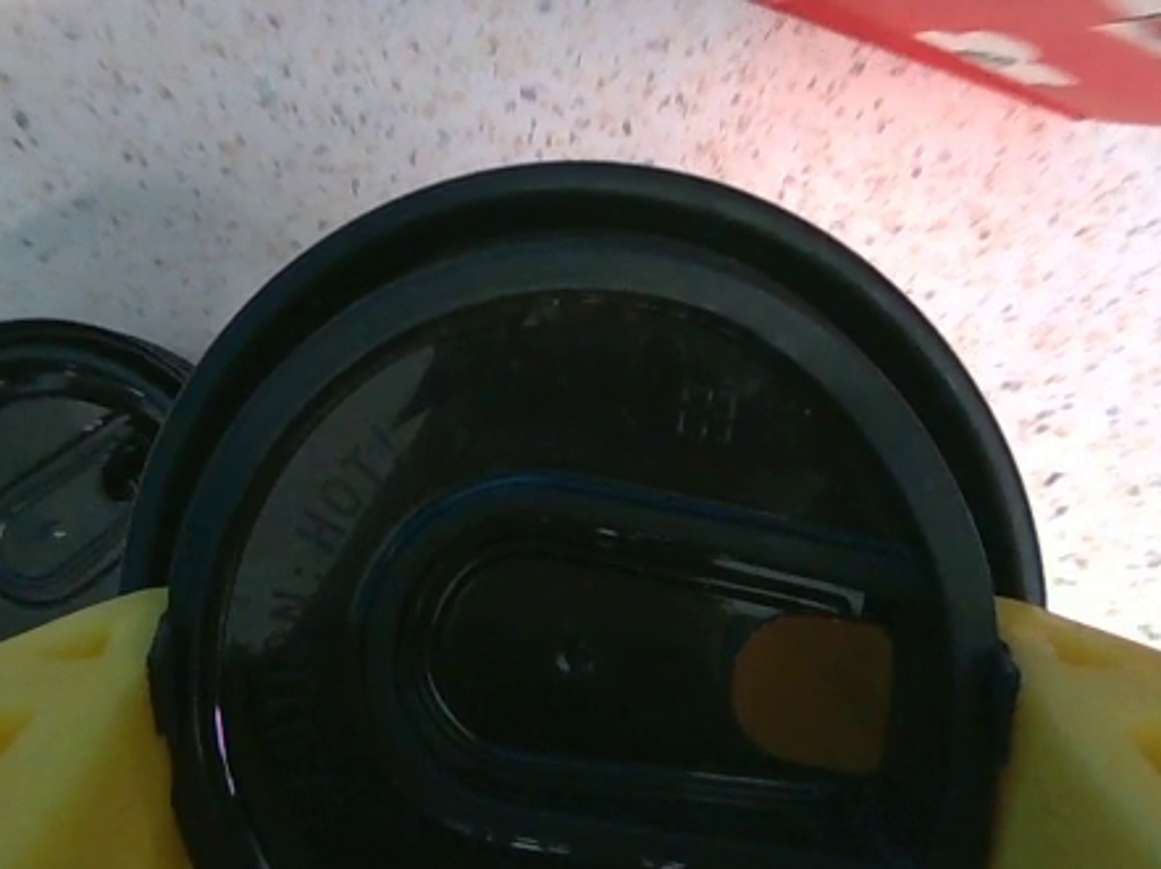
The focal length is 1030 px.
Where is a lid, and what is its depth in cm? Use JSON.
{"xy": [563, 508], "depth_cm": 8.5}
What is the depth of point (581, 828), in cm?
8.1
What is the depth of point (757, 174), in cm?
29.3
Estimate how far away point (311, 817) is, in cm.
8.2
